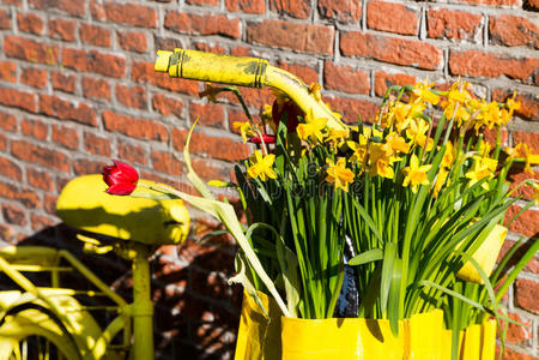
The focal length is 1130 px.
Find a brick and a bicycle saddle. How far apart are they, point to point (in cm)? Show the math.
Brick: at (391, 49), depth: about 194.2 cm
Bicycle saddle: at (121, 213), depth: about 206.8 cm
Difference across the image: about 55.5 cm
Depth difference = 206.8 - 194.2 = 12.6 cm
Total distance = sqrt(difference across the image^2 + depth difference^2) = sqrt(55.5^2 + 12.6^2) = 56.9 cm
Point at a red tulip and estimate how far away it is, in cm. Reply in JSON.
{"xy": [120, 178], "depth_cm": 150.3}
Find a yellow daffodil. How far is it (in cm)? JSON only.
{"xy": [416, 174], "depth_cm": 147.4}
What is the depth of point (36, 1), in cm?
255.5
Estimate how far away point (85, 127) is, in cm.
253.4
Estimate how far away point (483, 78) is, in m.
1.840
